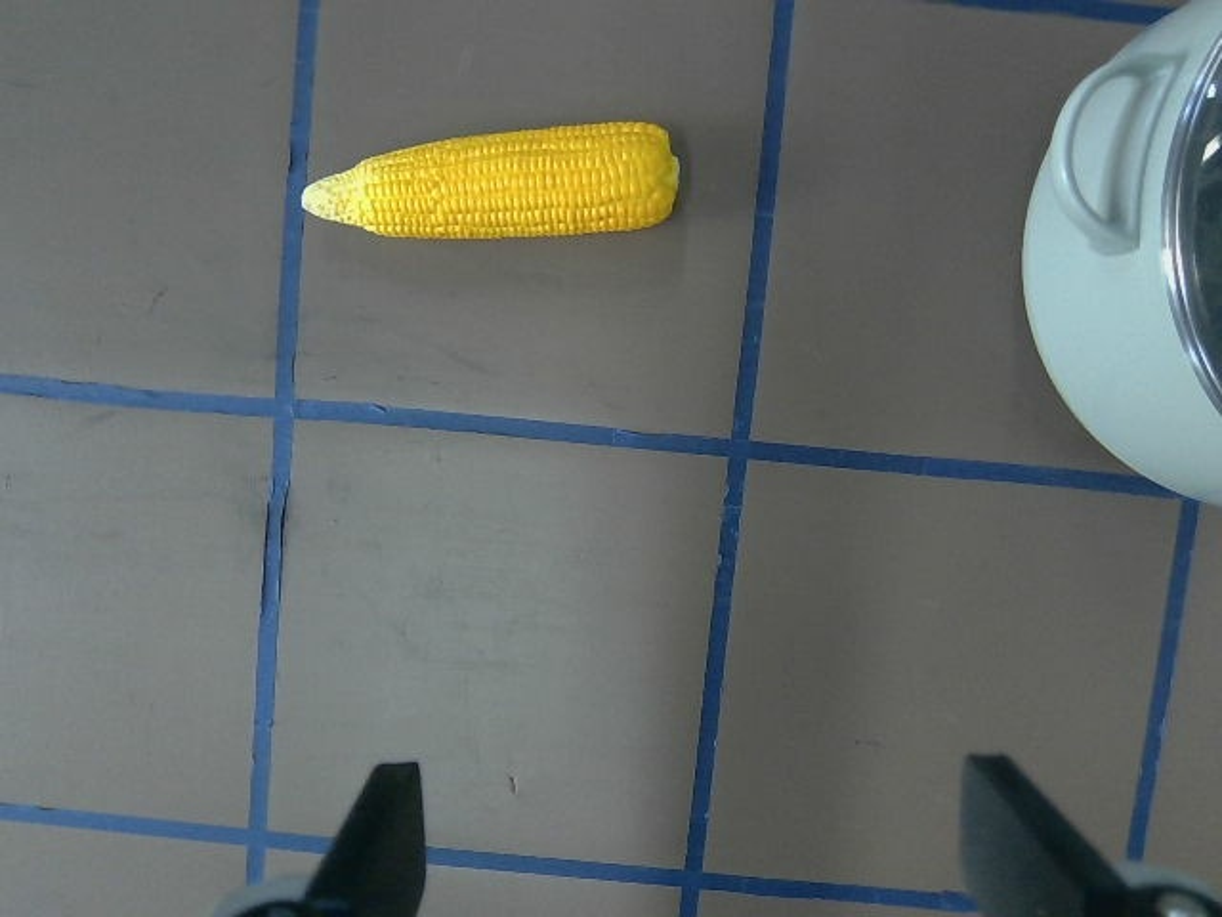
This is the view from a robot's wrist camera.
1. Compared with the lid, which side edge of the frame is the corn closer to, right or left?
left
2. If you removed whichever of the corn or the lid is further right in the image, which would remain?
the corn
3. If a grasp were aimed at the exact centre of this view, on which side of the pot near (1121, 247) would the gripper close, left or right?
left
